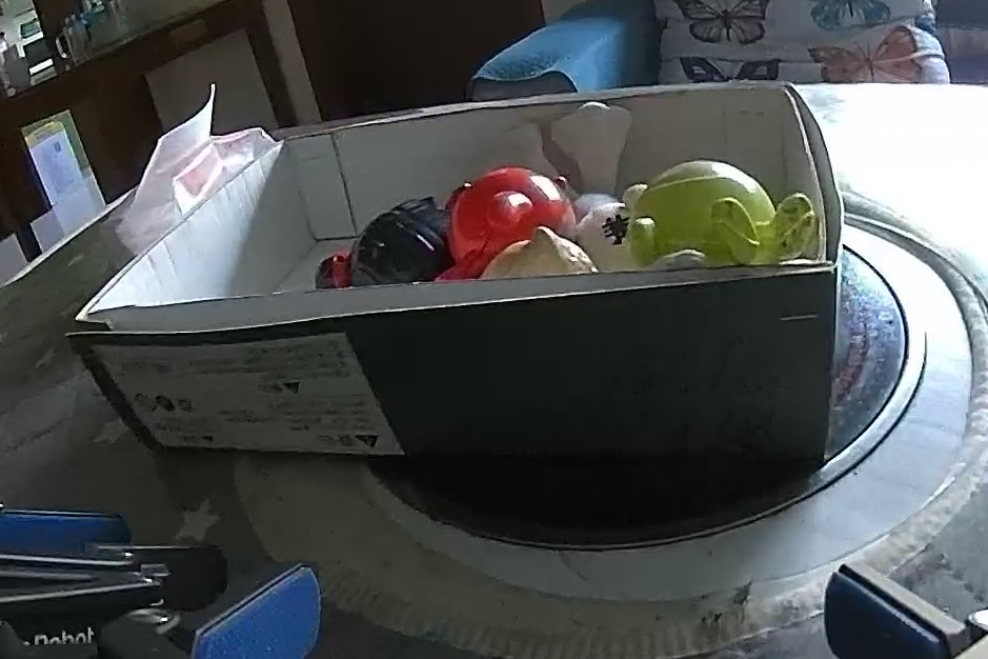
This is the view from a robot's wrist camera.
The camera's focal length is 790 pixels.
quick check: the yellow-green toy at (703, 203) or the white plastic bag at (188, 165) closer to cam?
the yellow-green toy
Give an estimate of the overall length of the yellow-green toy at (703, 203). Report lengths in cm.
5.7 cm
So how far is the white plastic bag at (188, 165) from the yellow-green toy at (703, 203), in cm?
38.5 cm
